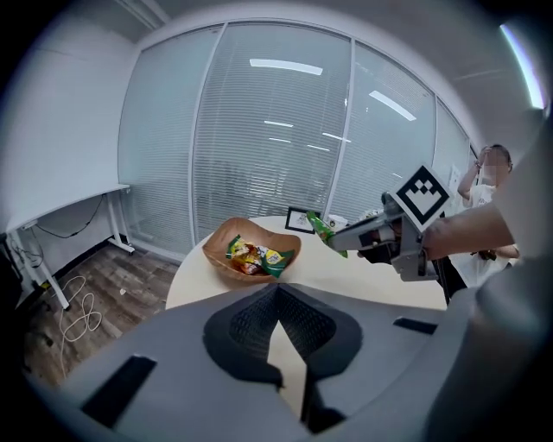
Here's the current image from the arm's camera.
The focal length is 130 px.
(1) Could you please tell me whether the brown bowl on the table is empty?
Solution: No, the brown bowl has colourful packets in it.
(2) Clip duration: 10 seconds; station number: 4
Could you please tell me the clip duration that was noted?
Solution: The noted clip duration is 10 seconds.
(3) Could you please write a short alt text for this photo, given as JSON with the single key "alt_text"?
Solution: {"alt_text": "A fisheye view of a pale table with a brown bowl of colourful packets, as a hand-held gripper holds a green packet nearby."}
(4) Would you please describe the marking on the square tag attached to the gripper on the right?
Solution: A black-and-white blocky pattern
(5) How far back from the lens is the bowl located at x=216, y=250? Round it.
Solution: around 0.32 m
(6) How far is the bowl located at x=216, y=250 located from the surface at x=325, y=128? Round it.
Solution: around 0.99 m
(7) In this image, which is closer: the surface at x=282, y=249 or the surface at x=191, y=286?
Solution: the surface at x=191, y=286
